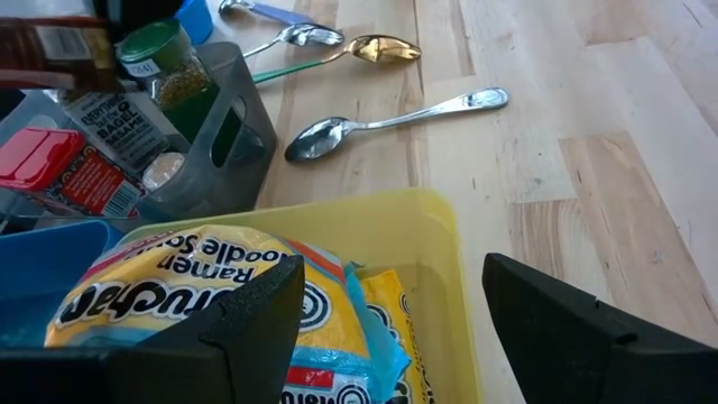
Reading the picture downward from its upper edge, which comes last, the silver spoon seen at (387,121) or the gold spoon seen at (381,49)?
The silver spoon.
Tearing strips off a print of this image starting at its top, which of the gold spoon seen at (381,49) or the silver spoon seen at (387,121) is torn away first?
The gold spoon.
